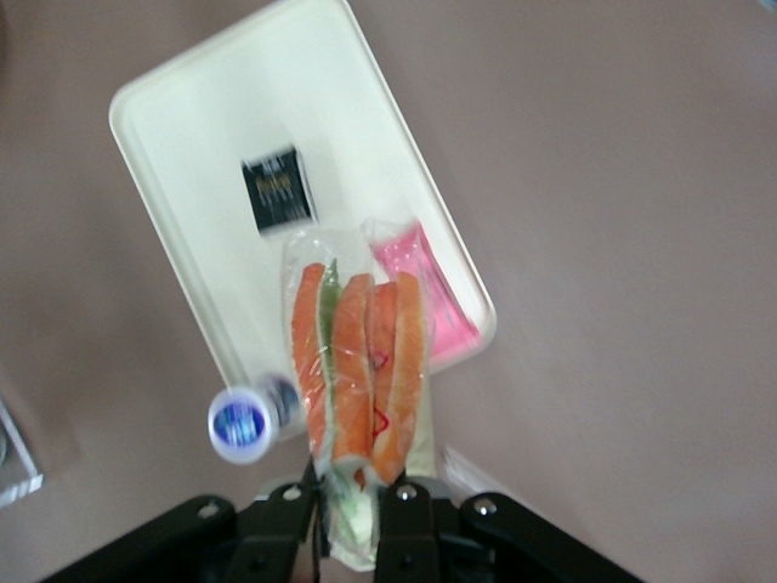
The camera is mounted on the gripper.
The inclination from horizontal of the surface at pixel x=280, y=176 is 10°.
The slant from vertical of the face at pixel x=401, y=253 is 74°.
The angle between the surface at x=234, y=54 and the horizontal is 0°.
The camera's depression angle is 84°.
